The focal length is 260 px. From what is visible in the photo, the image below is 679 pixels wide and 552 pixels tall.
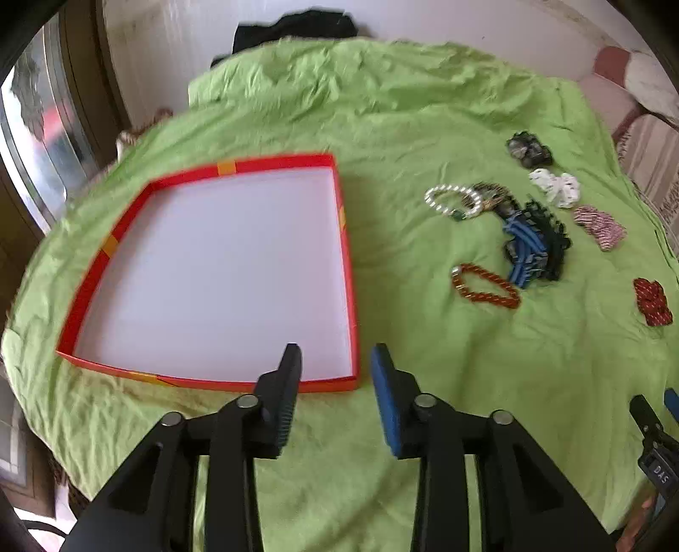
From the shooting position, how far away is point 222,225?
24.9cm

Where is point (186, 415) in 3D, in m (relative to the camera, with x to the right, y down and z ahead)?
(-0.101, 0.088, 0.138)

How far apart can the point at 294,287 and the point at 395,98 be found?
469 mm

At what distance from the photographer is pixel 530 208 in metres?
0.240

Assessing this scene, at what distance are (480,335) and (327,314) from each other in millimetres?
117

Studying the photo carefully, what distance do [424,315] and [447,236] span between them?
0.315 feet

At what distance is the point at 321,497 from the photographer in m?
0.111

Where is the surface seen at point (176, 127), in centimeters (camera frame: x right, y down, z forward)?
(-36.2, -35.4, 42.8)

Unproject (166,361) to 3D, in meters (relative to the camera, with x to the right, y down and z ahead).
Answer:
(-0.131, 0.059, 0.163)

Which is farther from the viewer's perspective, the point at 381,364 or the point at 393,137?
the point at 393,137

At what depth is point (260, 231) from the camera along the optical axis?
9.55 inches

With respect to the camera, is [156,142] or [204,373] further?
[156,142]

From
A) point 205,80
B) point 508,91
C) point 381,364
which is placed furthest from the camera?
point 205,80

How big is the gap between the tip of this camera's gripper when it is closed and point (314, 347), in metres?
0.048

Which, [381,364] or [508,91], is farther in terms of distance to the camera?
[508,91]

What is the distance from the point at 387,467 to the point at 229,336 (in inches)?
5.43

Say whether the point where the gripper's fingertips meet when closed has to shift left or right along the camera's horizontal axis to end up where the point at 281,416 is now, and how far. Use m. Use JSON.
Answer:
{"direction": "left", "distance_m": 0.017}

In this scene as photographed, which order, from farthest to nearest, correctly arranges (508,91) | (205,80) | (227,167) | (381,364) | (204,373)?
1. (205,80)
2. (508,91)
3. (227,167)
4. (204,373)
5. (381,364)

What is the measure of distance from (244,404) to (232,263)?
0.168 meters

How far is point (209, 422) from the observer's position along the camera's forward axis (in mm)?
68

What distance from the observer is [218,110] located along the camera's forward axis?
16.66 inches

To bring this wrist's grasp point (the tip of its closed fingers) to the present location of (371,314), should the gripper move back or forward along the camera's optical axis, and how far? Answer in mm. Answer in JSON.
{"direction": "forward", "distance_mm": 64}

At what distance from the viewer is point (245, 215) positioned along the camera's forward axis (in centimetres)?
25.7

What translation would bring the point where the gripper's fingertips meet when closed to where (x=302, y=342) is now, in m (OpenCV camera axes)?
(-0.024, 0.006, 0.047)

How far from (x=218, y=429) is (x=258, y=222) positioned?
0.723ft

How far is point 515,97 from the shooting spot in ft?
1.210

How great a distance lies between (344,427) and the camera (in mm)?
142
